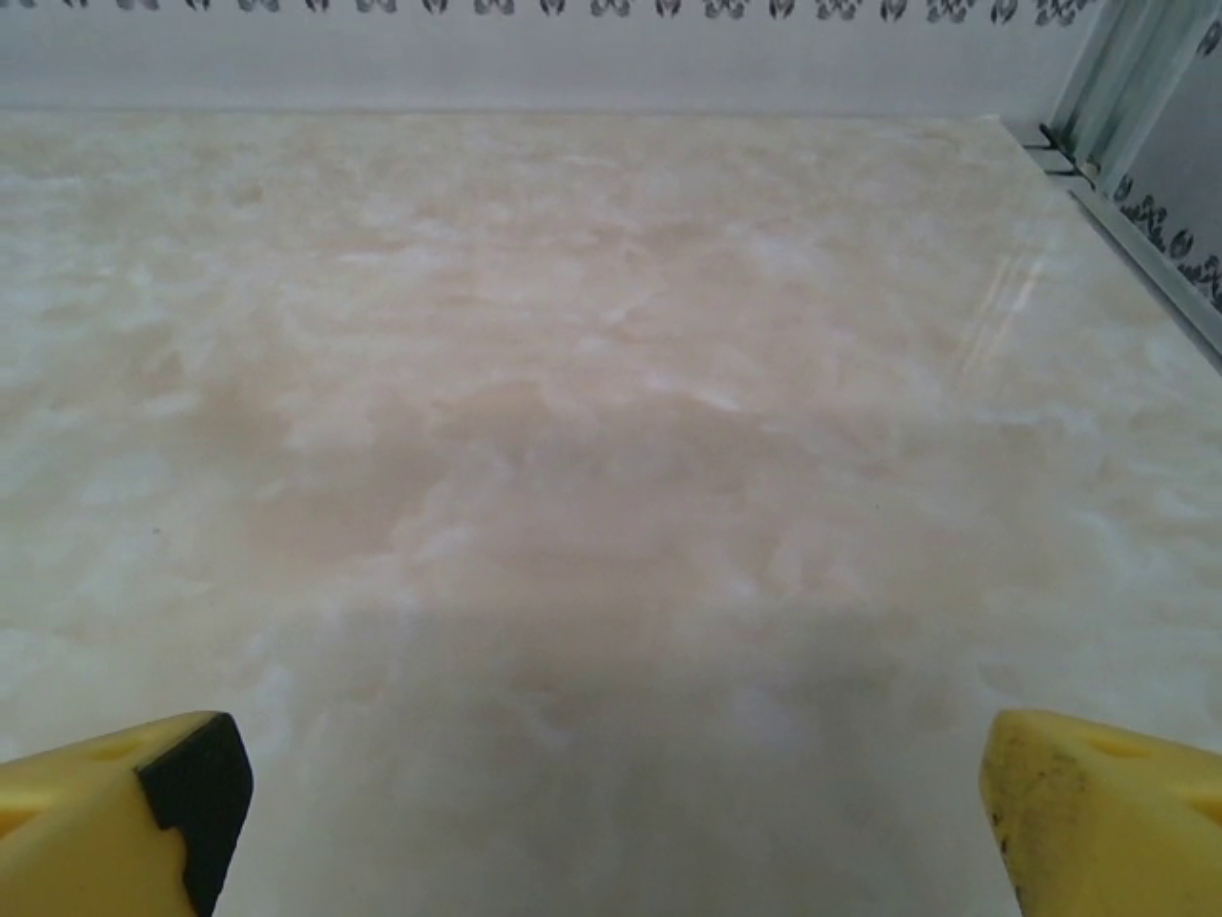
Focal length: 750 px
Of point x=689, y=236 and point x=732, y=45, point x=689, y=236 is lower.
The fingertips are 0.08 meters off the work surface.
